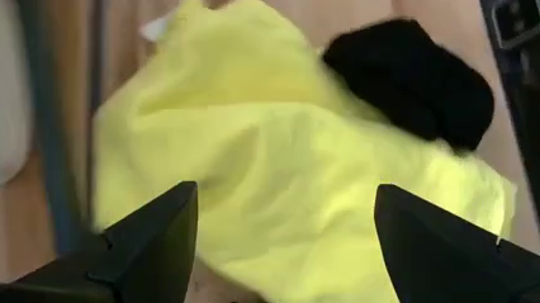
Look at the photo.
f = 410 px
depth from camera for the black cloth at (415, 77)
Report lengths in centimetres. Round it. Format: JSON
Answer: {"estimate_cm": 28}
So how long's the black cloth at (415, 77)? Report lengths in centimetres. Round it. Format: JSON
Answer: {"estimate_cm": 12}
